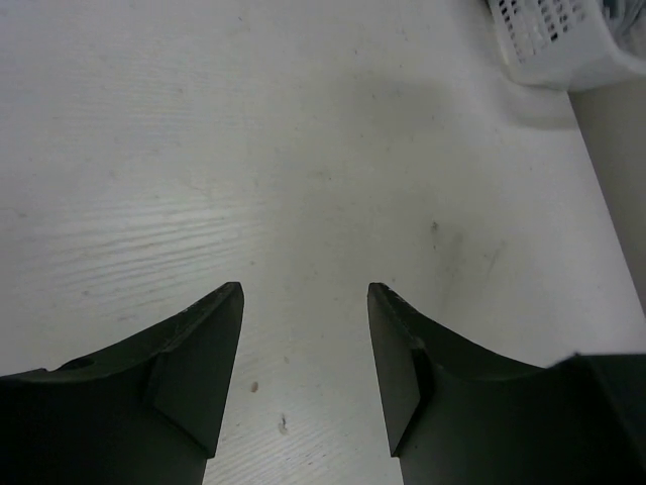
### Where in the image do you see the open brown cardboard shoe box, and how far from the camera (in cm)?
Open brown cardboard shoe box not visible.

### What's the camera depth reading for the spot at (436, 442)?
6.7 cm.

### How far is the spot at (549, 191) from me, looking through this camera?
46.4 cm.

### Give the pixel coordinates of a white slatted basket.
(555, 41)

